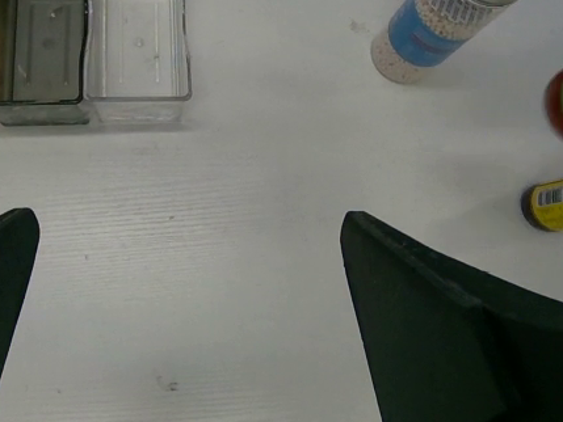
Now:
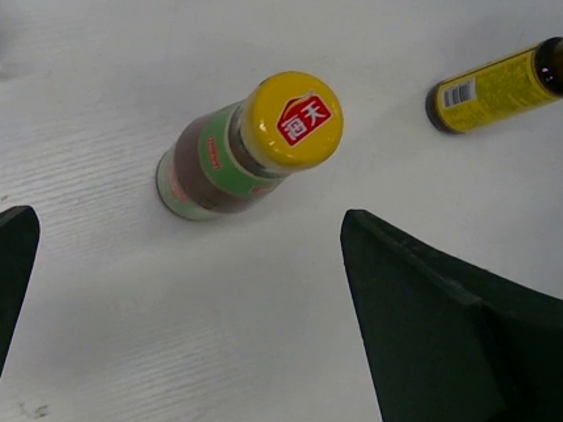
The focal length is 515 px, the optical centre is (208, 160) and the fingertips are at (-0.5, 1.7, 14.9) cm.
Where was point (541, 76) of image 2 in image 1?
out of view
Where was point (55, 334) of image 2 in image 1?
[191, 329]
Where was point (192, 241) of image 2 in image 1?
[303, 278]
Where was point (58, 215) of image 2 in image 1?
[207, 238]
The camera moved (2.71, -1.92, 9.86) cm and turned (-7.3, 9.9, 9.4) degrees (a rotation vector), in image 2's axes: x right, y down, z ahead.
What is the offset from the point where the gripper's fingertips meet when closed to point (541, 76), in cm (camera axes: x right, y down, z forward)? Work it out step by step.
Match in image 1: out of view, so can't triangulate
Estimated depth: about 29.5 cm
Right of the camera: about 19.3 cm
Down from the camera: about -4.9 cm
From the fingertips = (right, down, depth) - fingertips = (19.3, -4.9, 29.5) - (-0.5, 1.7, 14.9) = (19.8, -6.6, 14.6) cm
Would the fingertips close on that exact spot? no
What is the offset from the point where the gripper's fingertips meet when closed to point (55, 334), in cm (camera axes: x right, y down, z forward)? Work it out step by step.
Match in image 1: (191, 329)
Lens distortion: small
With the camera's turn undone = (191, 329) rotated by (7.3, -9.9, -9.4) degrees = (125, 269)
Shift in x = 125 - 55 = 70 px
Pixels from centre = 125 - 208 = -83 px
Depth = (focal length * move right - pixels from centre * move ahead) / shift = (515 * 2.71 - (-83) * 9.86) / 70 = (1395.65 - (-818.38)) / 70 = 2214.03 / 70 = 31.6 cm
Right of the camera = (x - centre x) * depth / focal length = (55 - 208) * 31.6 / 515 = -9.4 cm
Down from the camera = (y - centre y) * depth / focal length = (334 - 160) * 31.6 / 515 = 10.7 cm
From the fingertips = (right, down, depth) - fingertips = (-9.4, 10.7, 31.6) - (-0.5, 1.7, 14.9) = (-8.9, 9.0, 16.7) cm
Would the fingertips close on that exact spot? no
